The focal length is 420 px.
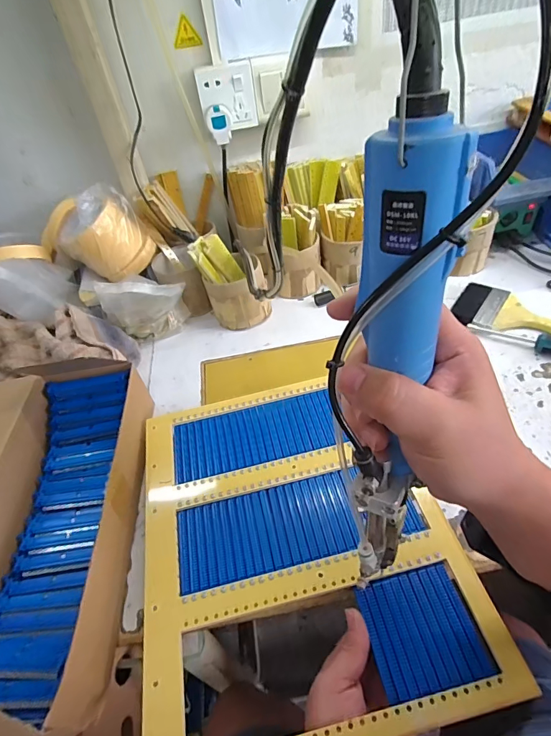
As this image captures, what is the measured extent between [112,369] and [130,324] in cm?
16.4

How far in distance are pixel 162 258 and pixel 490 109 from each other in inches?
26.55

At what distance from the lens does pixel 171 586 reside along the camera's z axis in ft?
1.305

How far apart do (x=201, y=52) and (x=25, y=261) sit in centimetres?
43.7

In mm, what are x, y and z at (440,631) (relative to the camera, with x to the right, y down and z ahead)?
(138, 220, 349)

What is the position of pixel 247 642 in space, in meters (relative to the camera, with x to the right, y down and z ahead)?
(-0.069, 0.672, 1.023)

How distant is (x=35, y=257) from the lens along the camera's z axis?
0.718 meters

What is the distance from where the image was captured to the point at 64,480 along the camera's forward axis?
1.651 ft

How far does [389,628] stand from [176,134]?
79.8 cm

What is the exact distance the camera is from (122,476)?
46.0cm

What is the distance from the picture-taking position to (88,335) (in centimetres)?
64.3

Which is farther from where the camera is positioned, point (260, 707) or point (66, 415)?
point (260, 707)

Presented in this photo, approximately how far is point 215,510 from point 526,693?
30.0 centimetres

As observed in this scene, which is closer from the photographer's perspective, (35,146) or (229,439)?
(229,439)

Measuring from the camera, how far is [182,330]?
28.91 inches

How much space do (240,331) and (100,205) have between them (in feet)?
0.995

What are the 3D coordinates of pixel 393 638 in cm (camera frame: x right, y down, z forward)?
(9.9, 22.6, 34.9)

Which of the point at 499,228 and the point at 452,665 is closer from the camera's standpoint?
the point at 452,665

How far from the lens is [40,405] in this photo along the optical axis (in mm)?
554

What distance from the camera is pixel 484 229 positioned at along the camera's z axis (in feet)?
2.286

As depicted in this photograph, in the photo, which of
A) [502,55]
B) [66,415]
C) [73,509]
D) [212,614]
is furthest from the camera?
[502,55]

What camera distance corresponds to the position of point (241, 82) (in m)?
0.661

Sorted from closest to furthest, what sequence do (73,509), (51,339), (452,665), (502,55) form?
(452,665)
(73,509)
(51,339)
(502,55)
